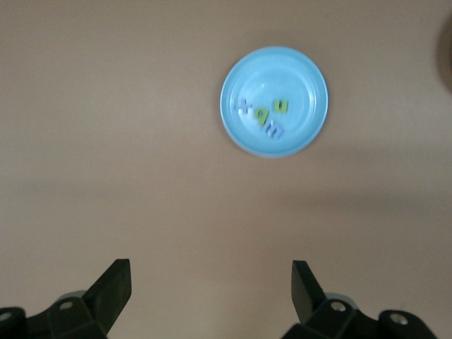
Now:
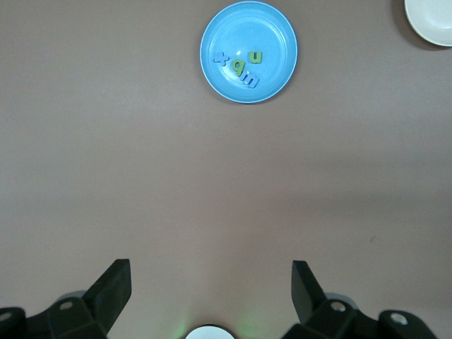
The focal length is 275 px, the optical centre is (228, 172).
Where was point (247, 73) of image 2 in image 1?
[271, 123]
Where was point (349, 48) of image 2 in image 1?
[386, 102]
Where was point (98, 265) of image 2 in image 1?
hidden
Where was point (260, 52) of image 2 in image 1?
[286, 101]
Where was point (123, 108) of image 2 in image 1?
[134, 151]
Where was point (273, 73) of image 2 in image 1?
[299, 124]
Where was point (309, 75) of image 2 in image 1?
[339, 128]
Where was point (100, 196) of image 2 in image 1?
[106, 240]
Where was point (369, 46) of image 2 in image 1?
[408, 100]
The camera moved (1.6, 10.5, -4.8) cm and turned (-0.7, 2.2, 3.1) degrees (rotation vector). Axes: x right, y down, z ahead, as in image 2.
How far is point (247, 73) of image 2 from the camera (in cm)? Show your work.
In image 1: (271, 123)
Lens distortion: small
With the camera's turn undone = (271, 123) rotated by (0.7, -2.2, -3.1) degrees = (258, 118)
Parallax in y = 118 - 73 = 45 px
Pixels from centre = 118 - 172 = -54 px
Depth = (focal length * move down - pixels from centre * move ahead) / parallax = (275 * 10.5 - (-54) * (-4.8)) / 45 = (2887.5 - 259.2) / 45 = 2628.3 / 45 = 58.4 cm
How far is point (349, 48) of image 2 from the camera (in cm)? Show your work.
In image 1: (386, 102)
Lens distortion: small
With the camera's turn undone = (386, 102) rotated by (0.7, -2.2, -3.1) degrees = (369, 92)
Parallax in y = 92 - 48 = 44 px
Pixels from centre = 92 - 172 = -80 px
Depth = (focal length * move down - pixels from centre * move ahead) / parallax = (275 * 10.5 - (-80) * (-4.8)) / 44 = (2887.5 - 384) / 44 = 2503.5 / 44 = 56.9 cm
